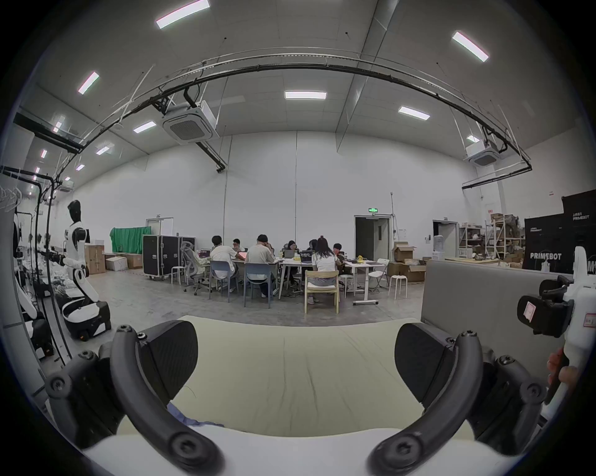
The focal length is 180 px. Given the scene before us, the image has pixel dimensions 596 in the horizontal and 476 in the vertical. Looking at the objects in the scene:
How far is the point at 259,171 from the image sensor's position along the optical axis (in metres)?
6.15

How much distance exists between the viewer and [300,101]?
4.49m

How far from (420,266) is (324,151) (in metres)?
5.27

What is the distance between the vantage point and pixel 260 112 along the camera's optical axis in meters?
4.98

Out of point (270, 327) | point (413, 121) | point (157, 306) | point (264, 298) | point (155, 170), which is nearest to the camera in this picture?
point (270, 327)

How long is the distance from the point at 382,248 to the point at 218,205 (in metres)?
6.58

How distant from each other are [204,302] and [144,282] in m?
2.55

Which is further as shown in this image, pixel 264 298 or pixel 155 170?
pixel 155 170

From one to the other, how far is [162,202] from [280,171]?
526.6 cm

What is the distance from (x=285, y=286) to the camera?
14.512ft

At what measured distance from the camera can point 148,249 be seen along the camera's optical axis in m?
3.88

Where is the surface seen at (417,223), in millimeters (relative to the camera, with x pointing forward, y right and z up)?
(6186, 4882, 631)

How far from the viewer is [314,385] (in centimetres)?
61.0

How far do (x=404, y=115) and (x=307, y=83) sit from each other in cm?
356.9

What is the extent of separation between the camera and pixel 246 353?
2.815 feet

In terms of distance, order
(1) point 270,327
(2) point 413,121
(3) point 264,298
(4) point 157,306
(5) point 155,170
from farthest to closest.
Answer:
1. (5) point 155,170
2. (2) point 413,121
3. (3) point 264,298
4. (4) point 157,306
5. (1) point 270,327

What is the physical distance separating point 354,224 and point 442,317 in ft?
17.88

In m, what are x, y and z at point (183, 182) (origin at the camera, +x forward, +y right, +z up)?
(6.112, -4.778, 2.343)

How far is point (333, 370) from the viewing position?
0.72 metres

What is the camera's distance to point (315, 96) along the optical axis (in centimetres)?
414.6

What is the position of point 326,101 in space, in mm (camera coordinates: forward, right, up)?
(4469, 882, 4363)

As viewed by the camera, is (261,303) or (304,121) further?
(304,121)

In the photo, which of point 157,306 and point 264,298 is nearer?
point 157,306
